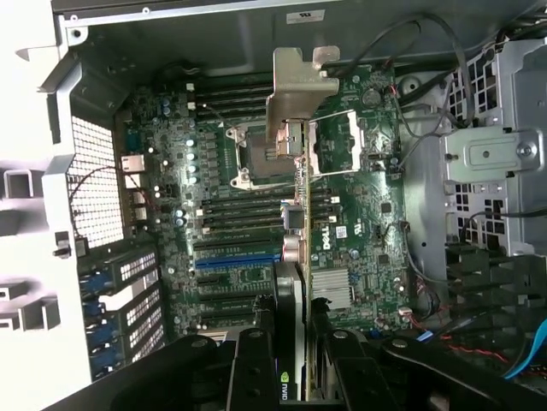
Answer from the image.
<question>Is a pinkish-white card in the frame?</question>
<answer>no</answer>
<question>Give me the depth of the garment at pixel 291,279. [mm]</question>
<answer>no garment visible</answer>
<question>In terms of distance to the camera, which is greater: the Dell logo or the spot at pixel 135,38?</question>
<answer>Dell logo</answer>
